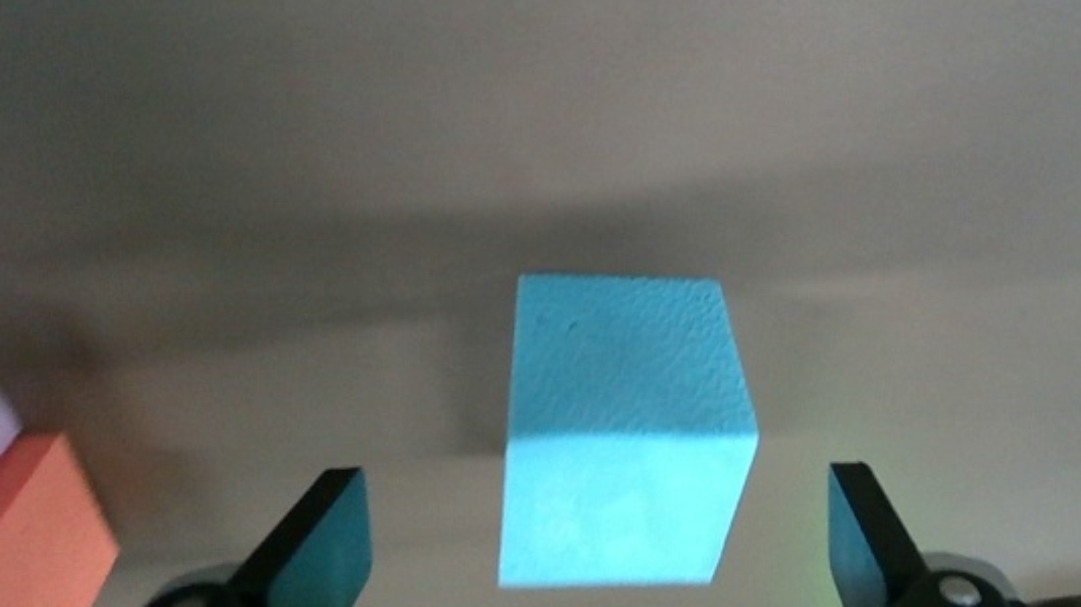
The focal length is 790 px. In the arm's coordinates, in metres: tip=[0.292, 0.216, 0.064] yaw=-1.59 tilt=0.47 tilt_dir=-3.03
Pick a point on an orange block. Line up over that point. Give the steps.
Orange block: at (51, 553)
Where the gripper would land: (598, 409)
Offset right in the picture ~ -0.168 m
Offset up in the picture ~ -0.078 m
Picture right, in the arm's axes = (cos(yaw), sin(yaw)) = (cos(-1.59), sin(-1.59)) = (-0.019, -1.000)
Picture up, in the arm's axes = (-sin(yaw), cos(yaw)) = (1.000, -0.019)
Move = offset right * picture right + offset up * picture up = -0.168 * (-0.019, -1.000) + (-0.078) * (1.000, -0.019) = (-0.075, 0.169) m
Target = tip + move = (0.292, 0.216) + (-0.075, 0.169) = (0.217, 0.385) m
Length of the move = sqrt((-0.075)**2 + 0.169**2) = 0.185 m
Lined up to begin with (within 0.02 m)? 0.185 >= 0.02, so no
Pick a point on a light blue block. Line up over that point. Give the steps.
Light blue block: at (624, 431)
Where the gripper would land: (598, 409)
Offset right in the picture ~ 0.006 m
Offset up in the picture ~ -0.002 m
Picture right, in the arm's axes = (cos(yaw), sin(yaw)) = (cos(-1.59), sin(-1.59)) = (-0.019, -1.000)
Picture up, in the arm's axes = (-sin(yaw), cos(yaw)) = (1.000, -0.019)
Move = offset right * picture right + offset up * picture up = 0.006 * (-0.019, -1.000) + (-0.002) * (1.000, -0.019) = (-0.002, -0.006) m
Target = tip + move = (0.292, 0.216) + (-0.002, -0.006) = (0.290, 0.210) m
Length of the move = sqrt((-0.002)**2 + (-0.006)**2) = 0.006 m
Lined up to begin with (within 0.02 m)? 0.006 < 0.02, so yes
